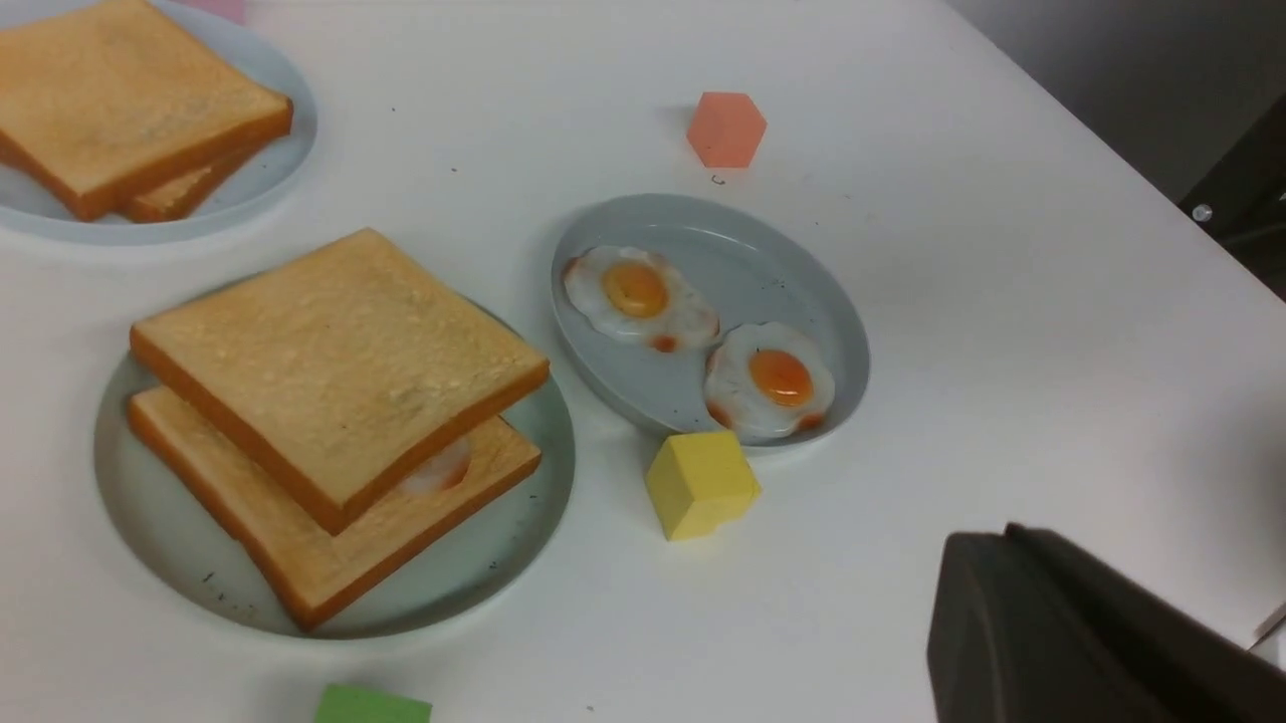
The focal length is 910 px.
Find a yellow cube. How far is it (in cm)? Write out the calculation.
Position in the image: (700, 483)
Edges: (651, 500), (747, 461)
Apparent span = √((747 - 651)² + (500 - 461)²) = 104 px
True span ≈ 4.7 cm
Depth = focal length · true span / apparent span = 910 · 4.7 / 104 = 41.1 cm
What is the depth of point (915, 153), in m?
0.735
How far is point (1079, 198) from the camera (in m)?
0.779
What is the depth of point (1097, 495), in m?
0.533
